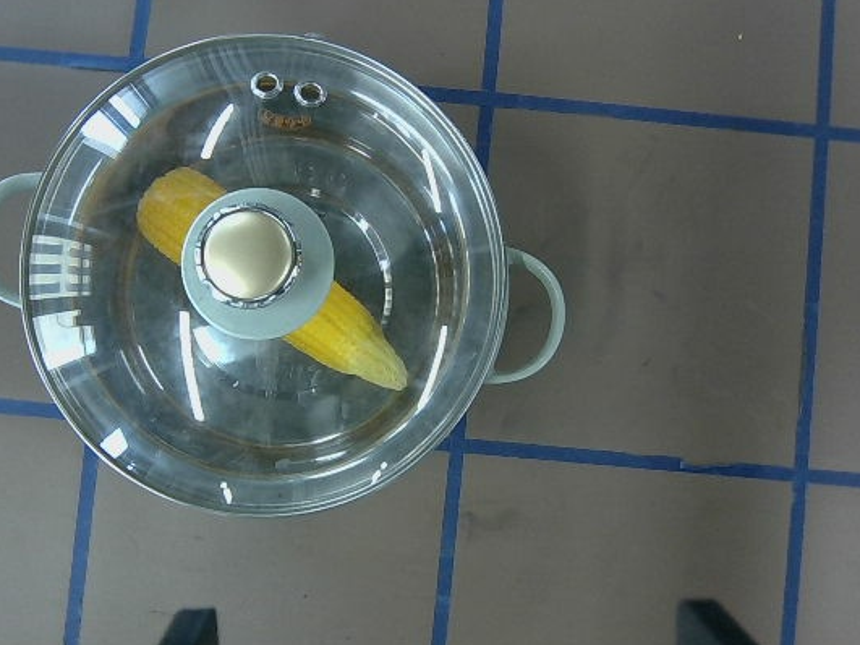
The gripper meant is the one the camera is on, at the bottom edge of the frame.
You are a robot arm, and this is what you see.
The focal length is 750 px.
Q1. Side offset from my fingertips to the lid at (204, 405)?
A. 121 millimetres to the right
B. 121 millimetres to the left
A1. B

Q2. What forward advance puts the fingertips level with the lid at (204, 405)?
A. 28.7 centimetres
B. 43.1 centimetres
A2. A

